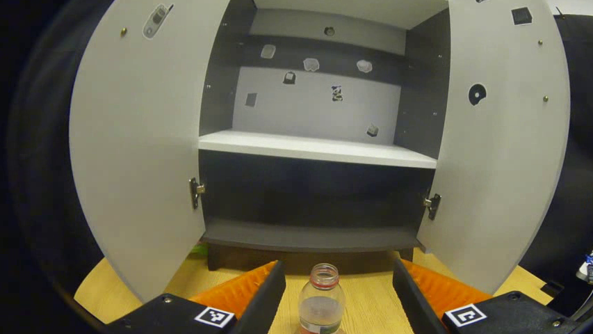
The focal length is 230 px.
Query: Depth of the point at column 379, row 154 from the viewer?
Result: Approx. 40.4 centimetres.
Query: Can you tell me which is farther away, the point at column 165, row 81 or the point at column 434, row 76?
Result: The point at column 434, row 76.
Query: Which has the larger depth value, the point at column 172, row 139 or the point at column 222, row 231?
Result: The point at column 222, row 231.
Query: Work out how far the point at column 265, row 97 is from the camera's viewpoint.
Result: Approx. 60.2 centimetres.
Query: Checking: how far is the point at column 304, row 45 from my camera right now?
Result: Approx. 55.4 centimetres.
